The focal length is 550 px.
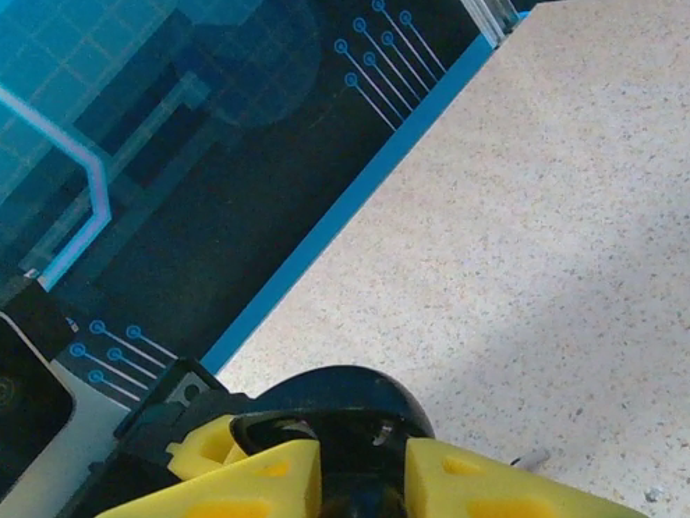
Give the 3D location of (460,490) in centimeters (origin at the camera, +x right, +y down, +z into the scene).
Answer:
(1.5, 3.0, 7.0)

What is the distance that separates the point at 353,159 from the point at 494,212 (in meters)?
0.29

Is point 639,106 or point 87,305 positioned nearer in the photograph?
point 639,106

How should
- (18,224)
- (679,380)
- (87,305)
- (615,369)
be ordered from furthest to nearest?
(87,305) → (18,224) → (615,369) → (679,380)

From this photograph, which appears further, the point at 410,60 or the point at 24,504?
the point at 410,60

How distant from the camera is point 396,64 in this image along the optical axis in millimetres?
738

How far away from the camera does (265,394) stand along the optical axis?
0.11 metres

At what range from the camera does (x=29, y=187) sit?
0.60 metres

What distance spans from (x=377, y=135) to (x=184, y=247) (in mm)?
299

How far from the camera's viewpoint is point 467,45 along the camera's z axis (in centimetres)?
77.6

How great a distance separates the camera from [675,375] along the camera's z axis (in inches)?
12.37

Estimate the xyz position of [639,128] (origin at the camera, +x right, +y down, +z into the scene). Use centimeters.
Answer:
(24.6, -10.9, 45.0)

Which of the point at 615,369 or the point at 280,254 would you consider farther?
the point at 280,254

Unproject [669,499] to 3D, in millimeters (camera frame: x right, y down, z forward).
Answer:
(170, 126, 279)

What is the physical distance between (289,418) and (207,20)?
619mm

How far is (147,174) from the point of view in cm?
64.9

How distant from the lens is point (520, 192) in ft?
1.65

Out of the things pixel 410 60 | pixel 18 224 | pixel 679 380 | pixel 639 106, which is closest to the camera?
pixel 679 380

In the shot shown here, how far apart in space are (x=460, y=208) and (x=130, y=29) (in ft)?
1.33

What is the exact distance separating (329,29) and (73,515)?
65.1cm

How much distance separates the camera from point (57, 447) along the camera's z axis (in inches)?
6.11

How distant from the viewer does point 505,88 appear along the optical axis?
62.7 centimetres

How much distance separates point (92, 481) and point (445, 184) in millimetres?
495
